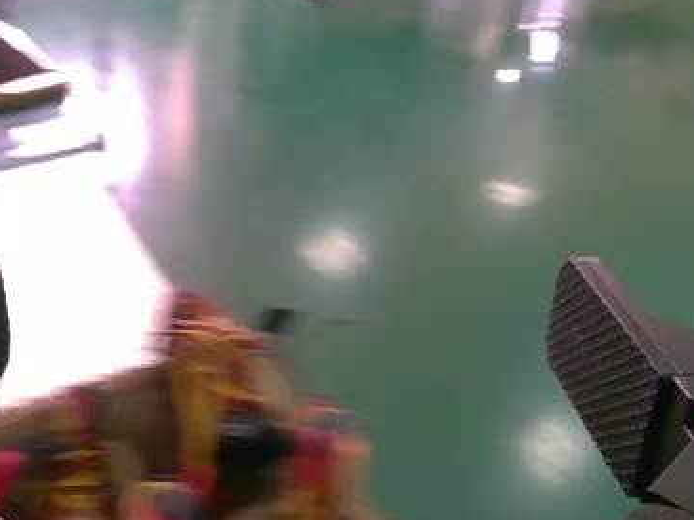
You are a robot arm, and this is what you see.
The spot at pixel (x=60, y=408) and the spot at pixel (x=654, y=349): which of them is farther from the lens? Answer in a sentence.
Of the spot at pixel (x=60, y=408) and the spot at pixel (x=654, y=349), the one with the larger depth is the spot at pixel (x=60, y=408).
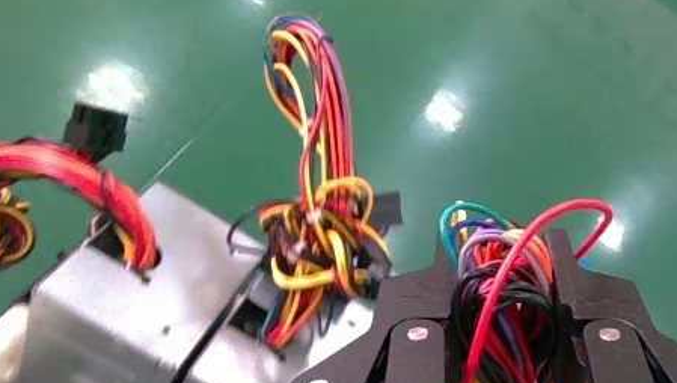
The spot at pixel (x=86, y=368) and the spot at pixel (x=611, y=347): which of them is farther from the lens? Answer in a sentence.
Of the spot at pixel (x=86, y=368) and the spot at pixel (x=611, y=347), the one with the larger depth is the spot at pixel (x=86, y=368).
